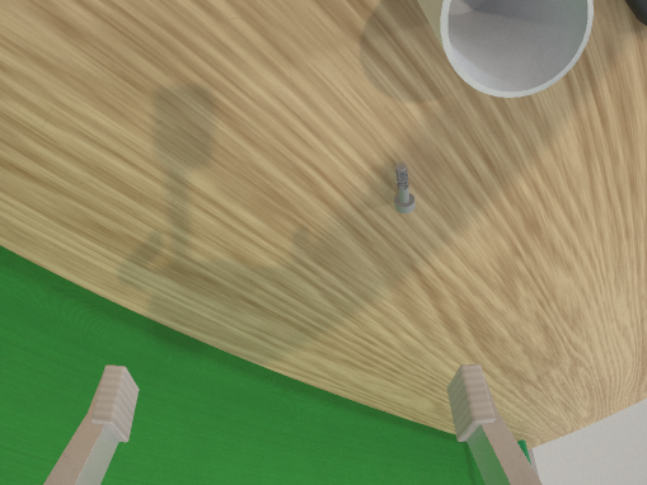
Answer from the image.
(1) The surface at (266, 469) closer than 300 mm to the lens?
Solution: Nope.
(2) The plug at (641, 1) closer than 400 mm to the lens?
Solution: Yep.
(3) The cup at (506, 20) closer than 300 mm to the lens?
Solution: Yep.
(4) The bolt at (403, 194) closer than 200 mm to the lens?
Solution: Nope.
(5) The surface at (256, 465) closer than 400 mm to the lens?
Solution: Nope.
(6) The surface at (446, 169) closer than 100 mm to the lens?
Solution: Nope.
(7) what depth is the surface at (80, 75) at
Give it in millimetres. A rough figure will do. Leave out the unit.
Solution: 206
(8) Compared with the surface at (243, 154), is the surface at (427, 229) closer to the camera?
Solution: Nope.
